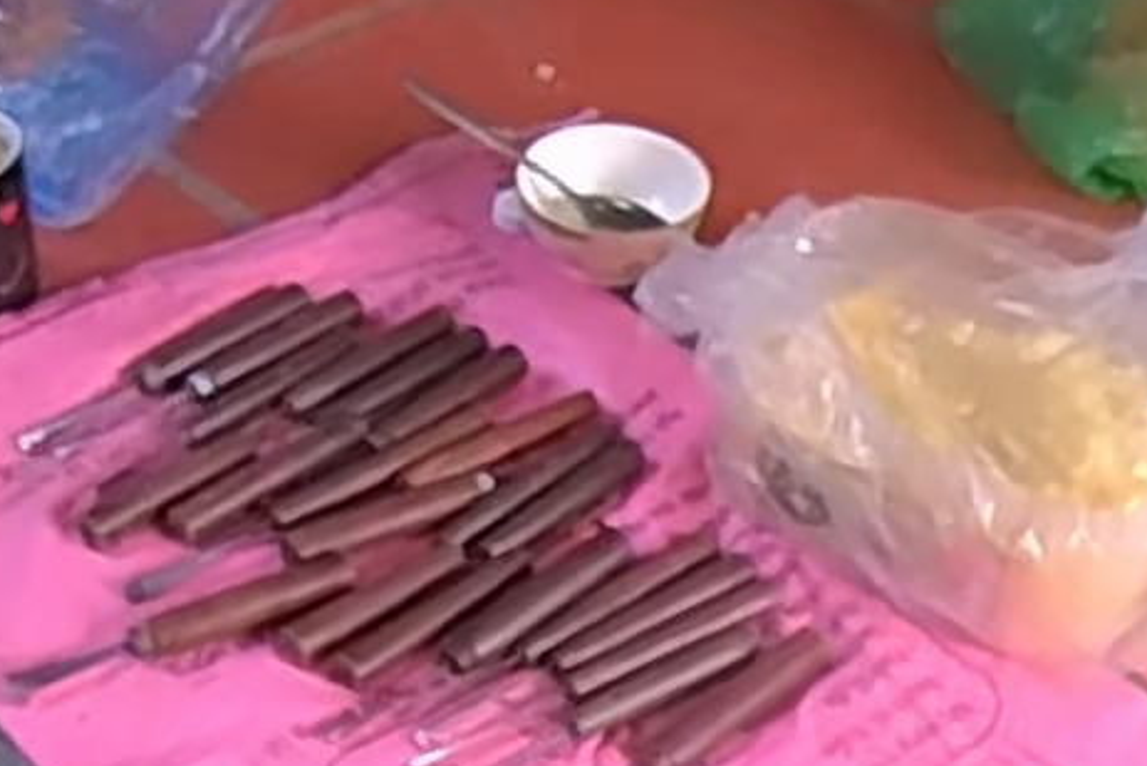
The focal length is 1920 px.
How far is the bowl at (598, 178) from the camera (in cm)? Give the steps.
Edge pixels: (513, 194), (711, 194)
True size ≈ 11.4 cm
Size in pixels = 711 − 513 = 198 px
Depth = focal length × true size / size in pixels = 1920 × 11.4 / 198 = 110.5 cm
